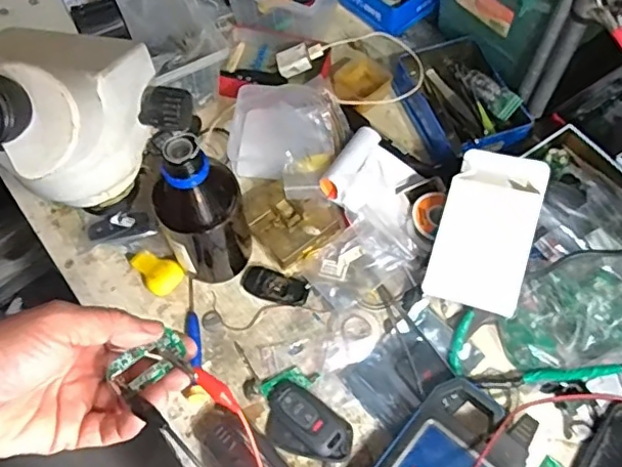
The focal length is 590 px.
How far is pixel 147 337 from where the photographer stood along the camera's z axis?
0.326 metres

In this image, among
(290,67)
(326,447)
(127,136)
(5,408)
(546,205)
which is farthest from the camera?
(290,67)

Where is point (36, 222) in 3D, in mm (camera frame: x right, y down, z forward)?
(-309, -12, 646)

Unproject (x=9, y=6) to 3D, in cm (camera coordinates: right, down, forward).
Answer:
(-23.2, -17.4, 44.1)

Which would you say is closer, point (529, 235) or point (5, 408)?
point (5, 408)

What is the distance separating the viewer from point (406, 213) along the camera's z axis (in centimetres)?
61.4

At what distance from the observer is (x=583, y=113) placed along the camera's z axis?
655 millimetres

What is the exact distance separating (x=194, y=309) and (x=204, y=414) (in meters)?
0.104

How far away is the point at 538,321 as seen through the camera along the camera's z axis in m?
0.538

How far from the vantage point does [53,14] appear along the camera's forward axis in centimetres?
47.0

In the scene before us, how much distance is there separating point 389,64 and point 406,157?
0.157m

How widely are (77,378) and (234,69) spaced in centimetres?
49.0

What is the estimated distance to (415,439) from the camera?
0.500 metres

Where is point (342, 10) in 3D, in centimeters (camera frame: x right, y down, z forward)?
(4.0, -28.8, 76.1)

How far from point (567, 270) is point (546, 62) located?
20.9 centimetres

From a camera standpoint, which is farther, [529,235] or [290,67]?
[290,67]

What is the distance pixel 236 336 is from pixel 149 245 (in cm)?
13.7

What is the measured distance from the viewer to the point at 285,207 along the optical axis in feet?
2.042

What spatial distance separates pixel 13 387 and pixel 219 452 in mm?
249

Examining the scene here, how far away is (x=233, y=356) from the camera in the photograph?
568 mm

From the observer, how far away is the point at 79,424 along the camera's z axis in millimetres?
326

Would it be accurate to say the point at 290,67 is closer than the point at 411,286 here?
No

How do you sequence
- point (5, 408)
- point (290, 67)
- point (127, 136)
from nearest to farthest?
point (5, 408), point (127, 136), point (290, 67)
